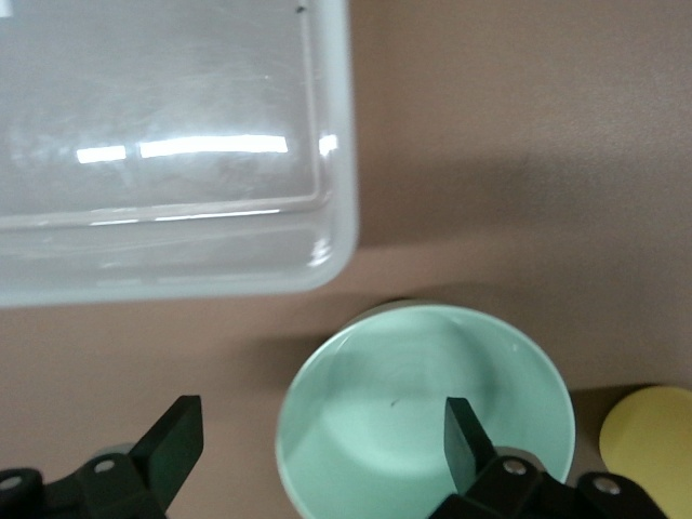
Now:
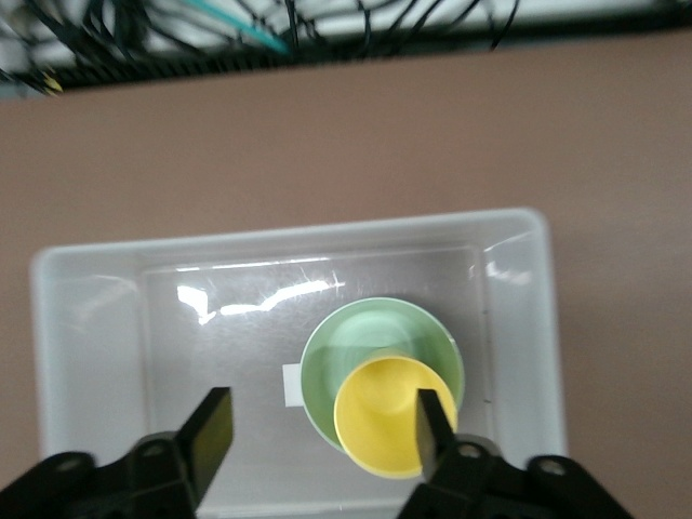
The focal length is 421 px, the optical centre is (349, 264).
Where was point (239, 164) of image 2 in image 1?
out of view
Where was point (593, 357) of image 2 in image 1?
out of view
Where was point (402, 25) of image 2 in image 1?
out of view
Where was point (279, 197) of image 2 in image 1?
out of view
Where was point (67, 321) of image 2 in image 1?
out of view
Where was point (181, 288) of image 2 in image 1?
out of view
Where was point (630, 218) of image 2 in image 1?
out of view
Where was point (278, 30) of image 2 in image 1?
out of view
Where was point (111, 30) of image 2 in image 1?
out of view
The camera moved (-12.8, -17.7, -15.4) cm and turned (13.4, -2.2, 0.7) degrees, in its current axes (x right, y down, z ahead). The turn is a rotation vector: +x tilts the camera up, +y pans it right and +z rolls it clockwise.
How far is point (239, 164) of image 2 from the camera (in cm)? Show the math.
In image 1: out of view, so can't triangulate
Estimated depth: about 36.1 cm
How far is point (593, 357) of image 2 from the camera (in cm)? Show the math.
In image 1: out of view, so can't triangulate
Estimated depth: about 34.5 cm
